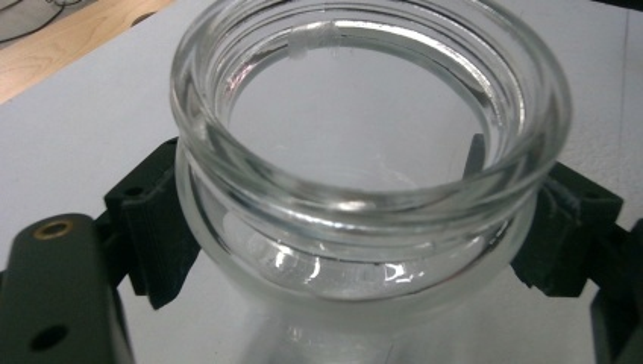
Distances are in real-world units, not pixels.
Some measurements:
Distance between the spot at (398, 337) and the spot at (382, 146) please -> 124 mm.
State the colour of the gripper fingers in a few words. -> Black or very dark grey
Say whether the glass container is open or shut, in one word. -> Open
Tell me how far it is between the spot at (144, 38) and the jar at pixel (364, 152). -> 221 mm.
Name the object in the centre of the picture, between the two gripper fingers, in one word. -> Jar
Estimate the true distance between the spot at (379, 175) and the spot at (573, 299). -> 123 mm.
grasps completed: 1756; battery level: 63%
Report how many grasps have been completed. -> 1756 grasps have been completed.
